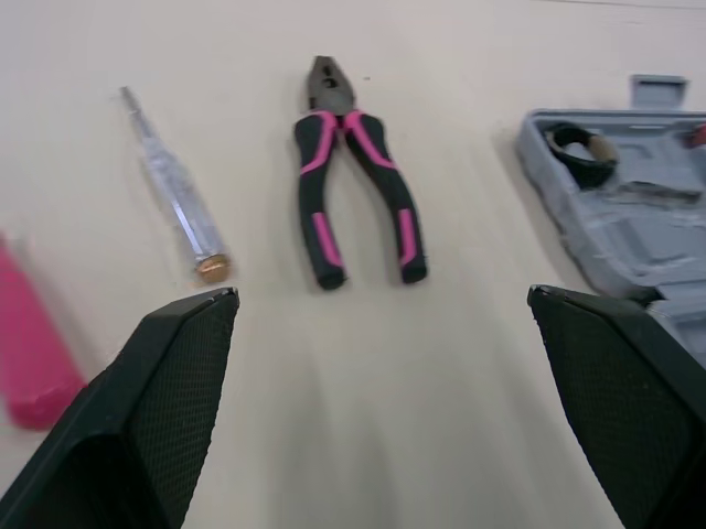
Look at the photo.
Q: Quick one: depth of the spot at pixel (106,125)? In centimetres, please. Leave out the unit.
A: 21.9
Q: What's the distance from my viewpoint to the spot at pixel (231,327)? In centimetres, please. Leave out the unit.
A: 10.0
Q: Find the depth of the spot at pixel (152,186). In centimetres, please. Leave out the unit.
A: 20.2
Q: quick q: the spot at pixel (188,416) under 6 cm from the cam? Yes or no?
A: No
Q: Need to know if the spot at pixel (644,283) is further from the camera than the spot at pixel (181,496). Yes or no?
A: Yes
Q: depth from camera for the spot at pixel (674,321)
In centimetres, please. Leave out the unit.
A: 18.6
Q: Estimate the true distance between the spot at pixel (188,416) and the spot at pixel (181,496). In centimetres, please. Leave out the unit.
A: 1.2
